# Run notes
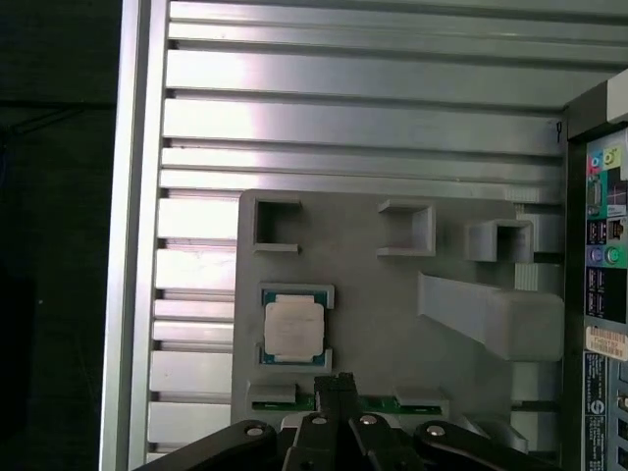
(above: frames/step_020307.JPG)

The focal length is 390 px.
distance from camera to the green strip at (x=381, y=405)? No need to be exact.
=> Approx. 29 cm
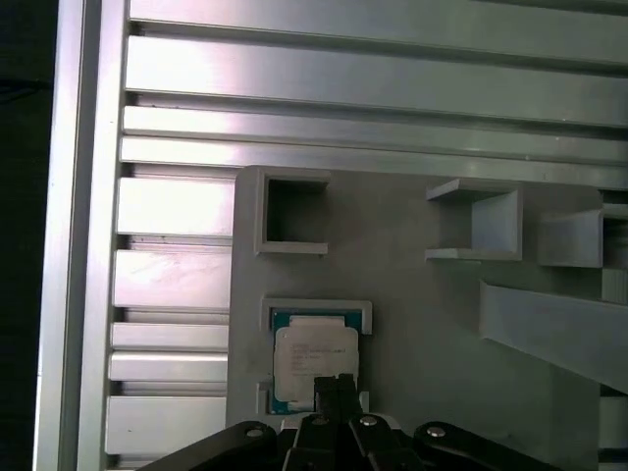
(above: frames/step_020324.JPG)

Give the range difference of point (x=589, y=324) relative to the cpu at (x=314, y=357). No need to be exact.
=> Approx. -5 cm
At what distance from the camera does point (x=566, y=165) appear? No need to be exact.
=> Approx. 24 cm
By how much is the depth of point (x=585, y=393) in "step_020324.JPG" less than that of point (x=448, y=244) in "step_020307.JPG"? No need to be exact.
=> 8 cm
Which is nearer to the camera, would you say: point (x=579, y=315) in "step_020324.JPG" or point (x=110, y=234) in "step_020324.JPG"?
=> Point (x=579, y=315) in "step_020324.JPG"
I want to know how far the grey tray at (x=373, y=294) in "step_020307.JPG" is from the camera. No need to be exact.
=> Approx. 30 cm
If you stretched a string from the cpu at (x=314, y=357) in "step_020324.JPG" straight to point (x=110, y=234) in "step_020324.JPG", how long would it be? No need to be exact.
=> Approx. 13 cm
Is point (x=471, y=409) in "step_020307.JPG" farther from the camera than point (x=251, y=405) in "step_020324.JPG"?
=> Yes
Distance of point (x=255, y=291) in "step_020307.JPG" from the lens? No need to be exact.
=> Approx. 30 cm
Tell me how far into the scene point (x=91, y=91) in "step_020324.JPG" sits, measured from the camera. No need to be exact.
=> Approx. 21 cm
